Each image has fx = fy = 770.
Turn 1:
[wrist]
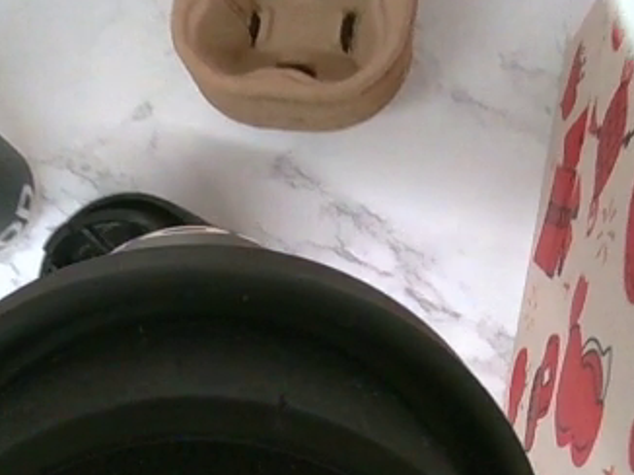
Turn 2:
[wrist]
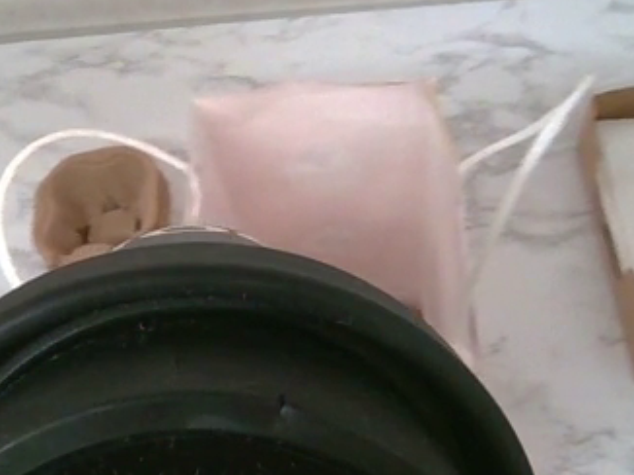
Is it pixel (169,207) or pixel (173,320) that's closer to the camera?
Pixel (173,320).
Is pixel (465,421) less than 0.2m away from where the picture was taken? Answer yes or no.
Yes.
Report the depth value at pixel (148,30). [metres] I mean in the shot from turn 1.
Roughly 0.437m.
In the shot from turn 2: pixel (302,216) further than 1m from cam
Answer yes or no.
No.
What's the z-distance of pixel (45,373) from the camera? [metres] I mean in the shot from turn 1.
Roughly 0.078m.
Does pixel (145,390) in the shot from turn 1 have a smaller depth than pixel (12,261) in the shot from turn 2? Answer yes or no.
Yes.
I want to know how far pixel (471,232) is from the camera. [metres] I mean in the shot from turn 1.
Roughly 0.404m.
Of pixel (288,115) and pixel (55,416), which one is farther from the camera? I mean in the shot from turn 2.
Pixel (288,115).
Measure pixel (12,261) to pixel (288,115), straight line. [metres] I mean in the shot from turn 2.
Roughly 0.384m.
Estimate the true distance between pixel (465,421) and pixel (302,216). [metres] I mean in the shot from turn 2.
Roughly 0.374m.
